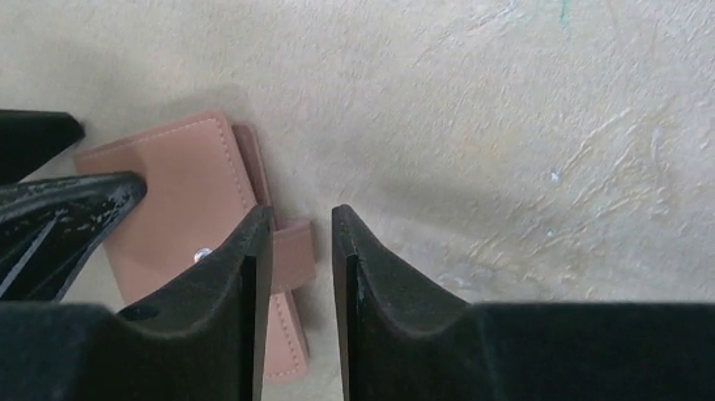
[request] Which way must you shift to be aligned with the tan outer leather at (187, 160): left or right?
1. right 2. left
[reply] 2.
[request] How far forward of the tool tip is the tan outer leather at (187, 160), along the tool axis?
1. 3.4 cm 2. 7.1 cm
[reply] 1.
